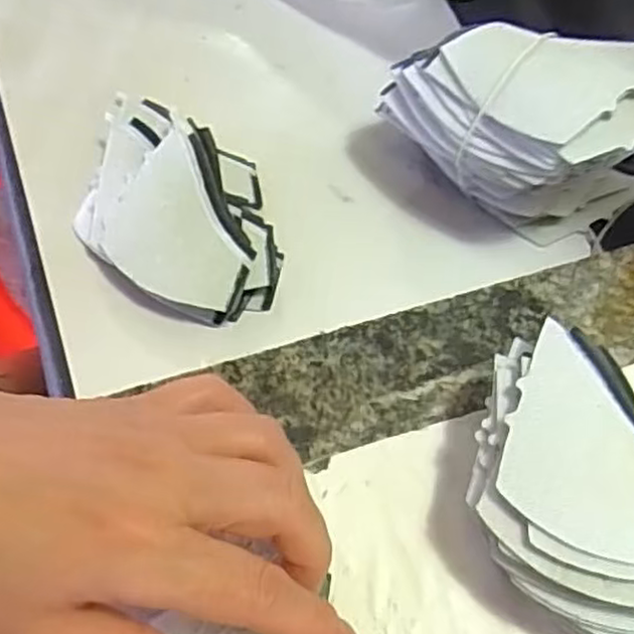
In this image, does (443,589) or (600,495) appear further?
(443,589)

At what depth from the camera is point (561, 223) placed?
359 mm

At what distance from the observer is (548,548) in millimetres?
216

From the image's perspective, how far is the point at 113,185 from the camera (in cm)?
36.1

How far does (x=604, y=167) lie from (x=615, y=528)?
20.4cm

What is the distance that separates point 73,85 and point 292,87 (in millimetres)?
122

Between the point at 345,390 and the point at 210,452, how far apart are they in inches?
3.31

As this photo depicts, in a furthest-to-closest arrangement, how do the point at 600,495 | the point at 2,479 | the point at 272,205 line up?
the point at 272,205 → the point at 600,495 → the point at 2,479

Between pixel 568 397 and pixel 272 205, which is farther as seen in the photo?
pixel 272 205

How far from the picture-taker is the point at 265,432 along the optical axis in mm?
238

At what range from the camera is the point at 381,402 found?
292 mm

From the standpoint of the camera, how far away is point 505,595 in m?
0.252

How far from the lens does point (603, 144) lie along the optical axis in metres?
0.293

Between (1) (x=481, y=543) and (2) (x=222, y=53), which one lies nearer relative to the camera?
(1) (x=481, y=543)

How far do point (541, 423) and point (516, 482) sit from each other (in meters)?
0.023

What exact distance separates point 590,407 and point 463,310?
0.088 metres

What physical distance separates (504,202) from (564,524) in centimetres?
18.0

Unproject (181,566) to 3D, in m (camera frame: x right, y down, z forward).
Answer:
(-0.038, 0.071, 0.197)

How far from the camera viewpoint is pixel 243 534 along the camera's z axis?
0.220 m

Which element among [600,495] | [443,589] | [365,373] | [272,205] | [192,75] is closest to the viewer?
[600,495]

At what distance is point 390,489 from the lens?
27.5 cm

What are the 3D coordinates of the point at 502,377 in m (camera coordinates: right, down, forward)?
(0.068, 0.023, 0.254)

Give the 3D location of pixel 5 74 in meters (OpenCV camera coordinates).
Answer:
(-0.172, -0.132, 0.430)
